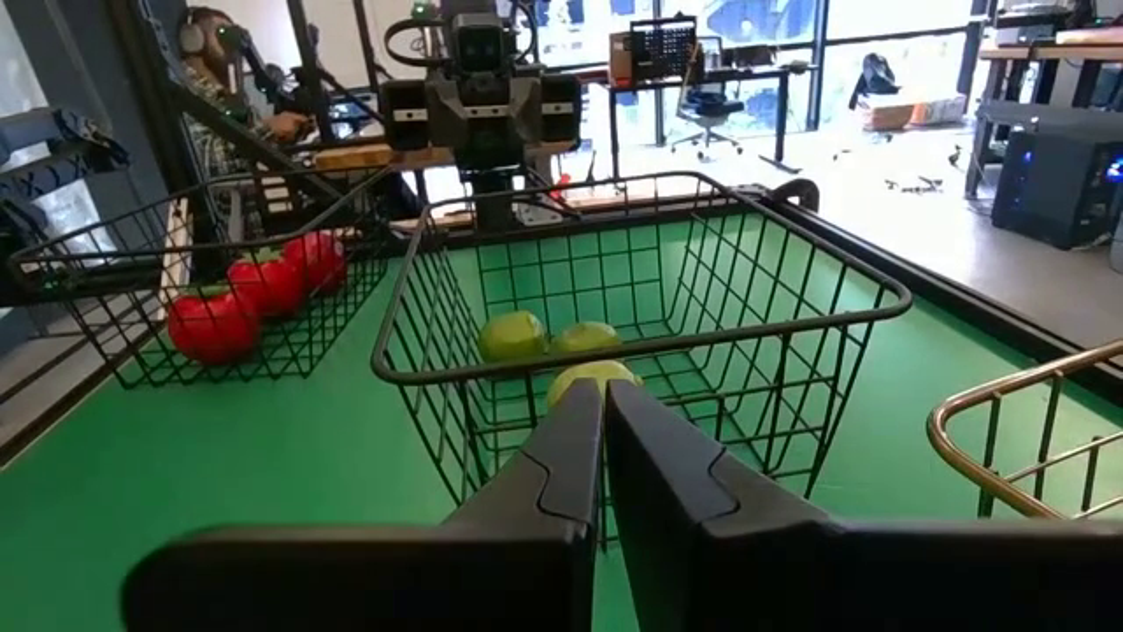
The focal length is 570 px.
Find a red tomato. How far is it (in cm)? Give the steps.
Pixel: (313, 253)
Endpoints: (303, 236), (338, 289)
Size in the image = sqrt((338 - 303)**2 + (289 - 236)**2) = 64 px
Actual size ~ 6.9 cm
Depth = focal length * actual size / size in the image = 570 * 6.9 / 64 = 61.5 cm
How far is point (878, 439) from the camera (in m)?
0.336
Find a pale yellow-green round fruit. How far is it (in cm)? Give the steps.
Pixel: (583, 334)
Endpoints: (553, 340), (616, 332)
Size in the image = sqrt((616 - 553)**2 + (340 - 332)**2) = 64 px
Actual size ~ 4.6 cm
Depth = focal length * actual size / size in the image = 570 * 4.6 / 64 = 41.0 cm
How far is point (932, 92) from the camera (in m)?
3.868
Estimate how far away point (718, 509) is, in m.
0.060
